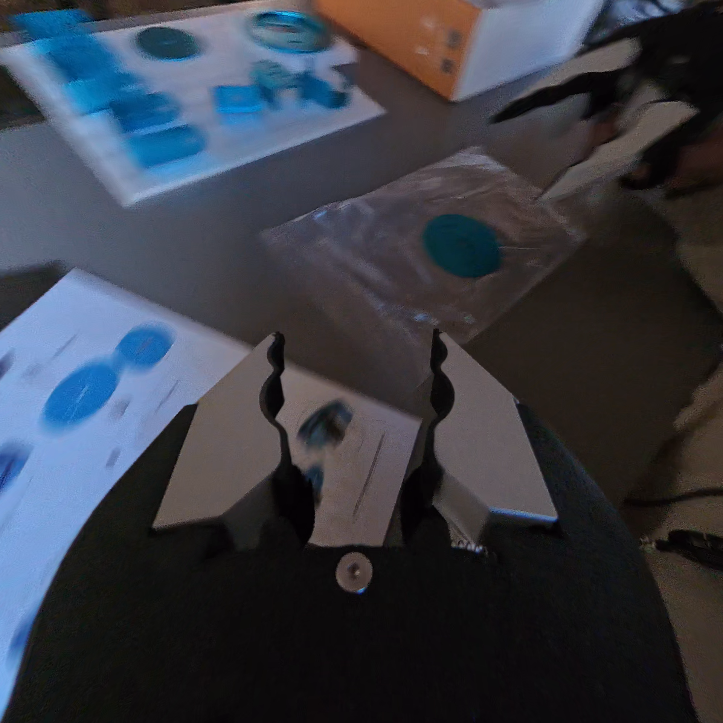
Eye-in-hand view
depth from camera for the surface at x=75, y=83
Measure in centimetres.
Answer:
Along the camera's viewing axis, the surface at x=75, y=83 is 28.0 centimetres out.
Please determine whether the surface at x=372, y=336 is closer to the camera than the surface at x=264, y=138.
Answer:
yes
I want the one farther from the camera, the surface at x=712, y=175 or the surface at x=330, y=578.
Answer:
Comparing the surface at x=330, y=578 and the surface at x=712, y=175, the more distant object is the surface at x=712, y=175.
